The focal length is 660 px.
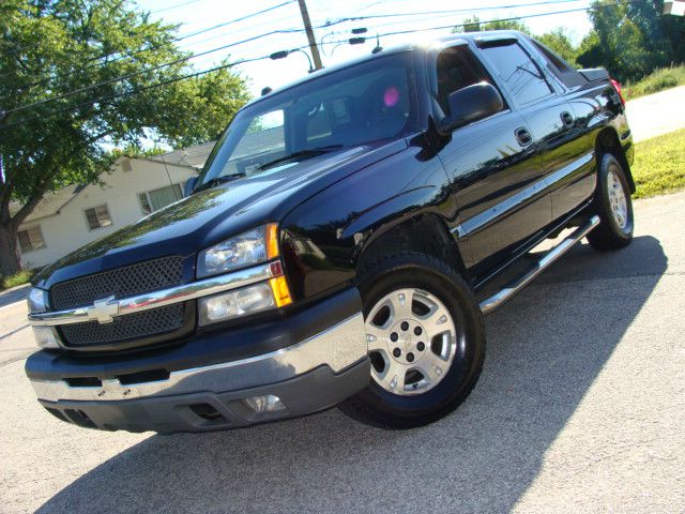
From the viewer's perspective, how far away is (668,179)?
835 cm

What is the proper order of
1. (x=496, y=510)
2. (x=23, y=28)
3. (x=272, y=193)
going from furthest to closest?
1. (x=23, y=28)
2. (x=272, y=193)
3. (x=496, y=510)

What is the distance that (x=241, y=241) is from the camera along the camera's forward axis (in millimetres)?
2680

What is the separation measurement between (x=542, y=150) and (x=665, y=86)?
4769 cm

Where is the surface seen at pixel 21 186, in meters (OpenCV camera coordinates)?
(-14.81, -3.24, 30.33)

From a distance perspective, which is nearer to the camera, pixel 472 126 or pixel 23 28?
pixel 472 126

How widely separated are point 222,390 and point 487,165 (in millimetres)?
2106

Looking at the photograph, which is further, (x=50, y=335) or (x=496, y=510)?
(x=50, y=335)

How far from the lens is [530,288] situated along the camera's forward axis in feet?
17.7

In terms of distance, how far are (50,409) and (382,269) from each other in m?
1.76

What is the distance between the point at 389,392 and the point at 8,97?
28.0 m

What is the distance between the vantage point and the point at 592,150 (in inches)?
208

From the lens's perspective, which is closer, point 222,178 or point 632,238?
point 222,178

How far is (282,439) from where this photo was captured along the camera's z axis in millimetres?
3527

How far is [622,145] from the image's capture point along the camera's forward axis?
19.5ft

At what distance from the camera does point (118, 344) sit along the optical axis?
288cm

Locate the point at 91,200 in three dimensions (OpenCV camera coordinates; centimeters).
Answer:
(-1472, -330, 3850)

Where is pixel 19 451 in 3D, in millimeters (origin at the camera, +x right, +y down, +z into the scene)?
(-2080, 1252, 4230)

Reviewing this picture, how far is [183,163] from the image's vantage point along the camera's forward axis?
40594mm

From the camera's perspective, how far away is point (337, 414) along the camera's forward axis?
366 centimetres

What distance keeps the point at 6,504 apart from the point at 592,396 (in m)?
3.08

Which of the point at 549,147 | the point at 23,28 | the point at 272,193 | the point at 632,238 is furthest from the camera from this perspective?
the point at 23,28

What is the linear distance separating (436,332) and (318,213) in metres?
0.87
